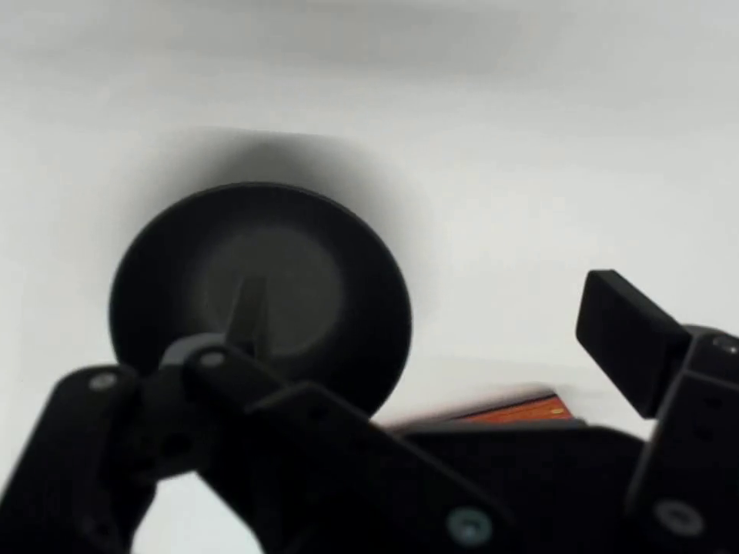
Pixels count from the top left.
Relative to the camera, the spot at (x=580, y=200) sits at a depth of 377mm.
The spot at (x=29, y=285) appears at a camera distance of 388mm.
Of the two, the spot at (x=636, y=391) and the spot at (x=494, y=218), the farther is the spot at (x=494, y=218).
The depth of the spot at (x=466, y=176) is 375mm.
The 3D distance between the spot at (x=29, y=285) and the spot at (x=2, y=58) comes to 150mm.
The spot at (x=112, y=124) lies at roughly 367mm from the camera.
The spot at (x=494, y=218) lies at a distance from the spot at (x=466, y=176) of about 34mm.
The depth of the spot at (x=2, y=58) is 358mm.
